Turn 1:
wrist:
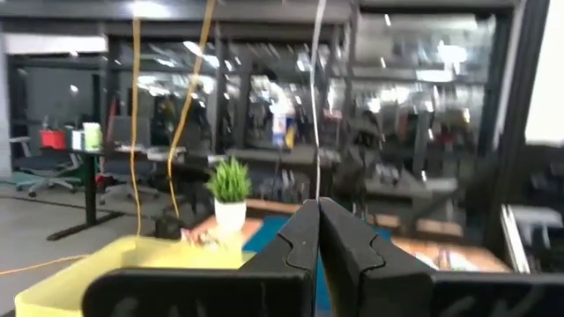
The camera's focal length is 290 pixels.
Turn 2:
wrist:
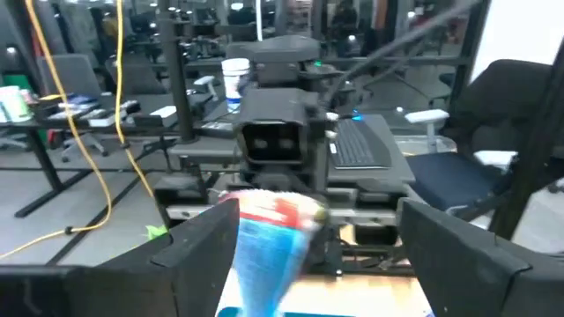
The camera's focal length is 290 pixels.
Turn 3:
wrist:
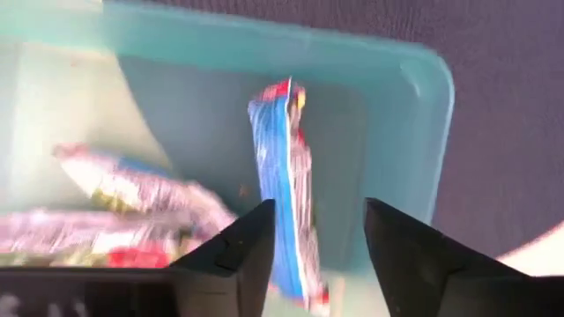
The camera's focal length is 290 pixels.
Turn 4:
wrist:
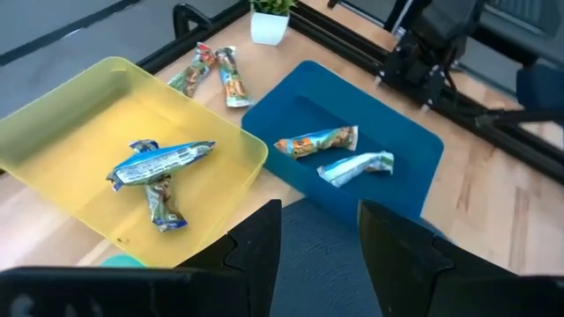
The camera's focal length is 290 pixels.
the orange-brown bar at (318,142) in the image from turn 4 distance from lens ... 0.43 metres
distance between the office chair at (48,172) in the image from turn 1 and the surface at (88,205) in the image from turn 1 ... 1.75 metres
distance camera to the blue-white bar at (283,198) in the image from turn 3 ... 0.15 metres
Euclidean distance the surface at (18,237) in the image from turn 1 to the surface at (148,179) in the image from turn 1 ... 1.41 metres
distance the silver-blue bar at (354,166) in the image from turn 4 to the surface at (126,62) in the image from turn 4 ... 0.35 metres
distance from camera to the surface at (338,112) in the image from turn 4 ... 0.49 metres
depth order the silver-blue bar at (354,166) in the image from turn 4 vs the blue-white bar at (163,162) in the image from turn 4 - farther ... the silver-blue bar
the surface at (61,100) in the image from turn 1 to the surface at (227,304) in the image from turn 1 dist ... 4.97 metres
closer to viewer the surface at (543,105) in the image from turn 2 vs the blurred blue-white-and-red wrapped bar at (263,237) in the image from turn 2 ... the blurred blue-white-and-red wrapped bar at (263,237) in the image from turn 2
